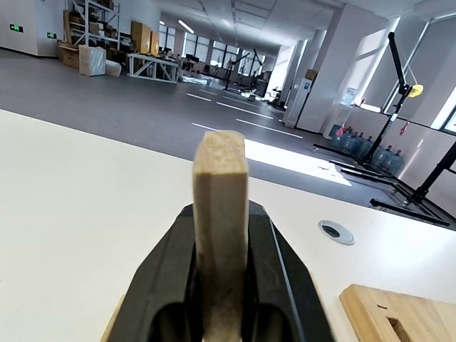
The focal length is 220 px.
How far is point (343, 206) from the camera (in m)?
0.46
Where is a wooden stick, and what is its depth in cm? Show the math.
Pixel: (220, 213)
Edge pixels: (195, 236), (247, 236)
Size in the image = 247 - 195 = 52 px
Physical size ≈ 1.4 cm
Distance from the camera = focal length * physical size / size in the image = 220 * 1.4 / 52 = 5.9 cm
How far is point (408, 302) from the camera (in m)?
0.23
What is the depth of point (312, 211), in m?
0.40
